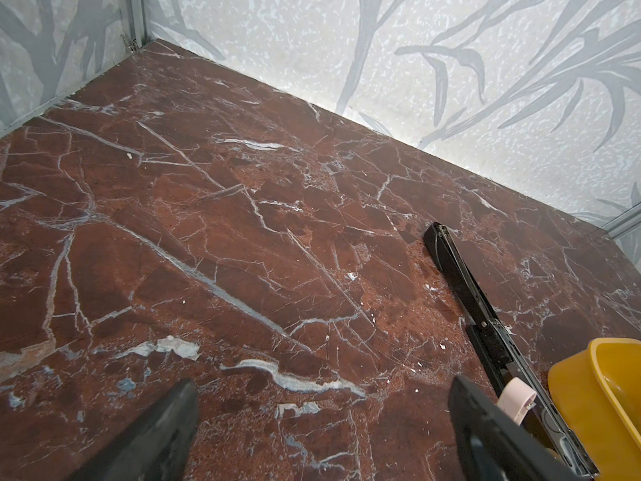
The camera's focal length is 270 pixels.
[INFO] depth reading for pixel <612, 421> (inches): 9.9
[INFO] pixel <590, 308> range from camera (inches): 18.0
[INFO] pixel <100, 187> camera distance (inches): 10.6
[INFO] nearer to lens (pixel <170, 43> / pixel <484, 164>): pixel <170, 43>
[INFO] Euclidean pixel <612, 421>–pixel <484, 164> (inches): 20.7
[INFO] distance camera to pixel <630, 134> (inches): 22.7
